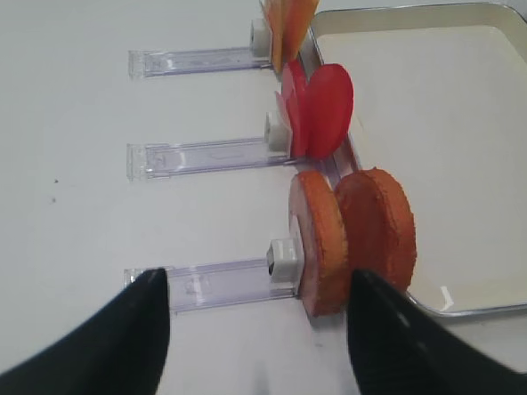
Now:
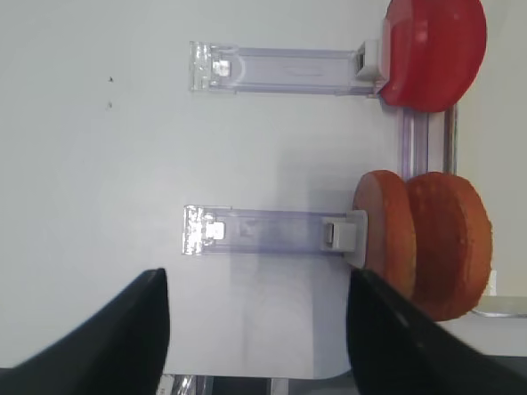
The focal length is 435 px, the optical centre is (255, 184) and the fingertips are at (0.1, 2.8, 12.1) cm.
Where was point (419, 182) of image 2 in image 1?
[340, 186]
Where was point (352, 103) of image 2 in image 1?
[273, 172]
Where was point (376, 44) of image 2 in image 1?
[276, 112]
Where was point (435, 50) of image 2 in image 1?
[317, 103]
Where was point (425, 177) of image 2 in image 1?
[344, 180]
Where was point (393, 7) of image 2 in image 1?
[284, 90]
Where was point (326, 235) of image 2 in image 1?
[268, 263]
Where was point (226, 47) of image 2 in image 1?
[159, 146]
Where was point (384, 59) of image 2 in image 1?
[283, 118]
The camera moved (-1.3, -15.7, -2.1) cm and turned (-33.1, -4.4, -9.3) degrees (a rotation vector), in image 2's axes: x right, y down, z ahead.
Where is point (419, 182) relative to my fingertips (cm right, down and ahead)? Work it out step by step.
Match in image 1: (340, 186)
Lens distortion: small
Without the rotation = (340, 186) rotated by (33.1, 4.4, 9.3) degrees = (417, -77)
Shift in y = -77 - 182 = -259 px
Pixels from centre = -77 - 184 = -261 px
Depth = (focal length × move down - pixels from centre × move ahead) / shift = (435 × (-15.7) - (-261) × (-2.1)) / (-259) = (-6829.5 - 548.1) / (-259) = -7377.6 / (-259) = 28.5 cm
Right of the camera = (x - centre x) × depth / focal length = (419 - 255) × 28.5 / 435 = 10.7 cm
Down from the camera = (y - centre y) × depth / focal length = (182 - 184) × 28.5 / 435 = -0.1 cm
Offset = (right, down, depth) - fingertips = (10.7, -0.1, 28.5) - (0.1, 2.8, 12.1) = (10.6, -2.9, 16.4) cm
Is that point where the fingertips would close? no
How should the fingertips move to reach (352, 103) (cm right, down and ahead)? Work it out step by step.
Match in image 1: (273, 172)
Lens distortion: small
Without the rotation = (273, 172) rotated by (33.1, 4.4, 9.3) degrees = (341, -110)
Shift in y = -110 - 103 = -213 px
Pixels from centre = -110 - 184 = -294 px
Depth = (focal length × move down - pixels from centre × move ahead) / shift = (435 × (-15.7) - (-294) × (-2.1)) / (-213) = (-6829.5 - 617.4) / (-213) = -7446.9 / (-213) = 35.0 cm
Right of the camera = (x - centre x) × depth / focal length = (352 - 255) × 35.0 / 435 = 7.8 cm
Down from the camera = (y - centre y) × depth / focal length = (103 - 184) × 35.0 / 435 = -6.5 cm
Offset = (right, down, depth) - fingertips = (7.8, -6.5, 35.0) - (0.1, 2.8, 12.1) = (7.7, -9.3, 22.9) cm
Is that point where the fingertips would close? no
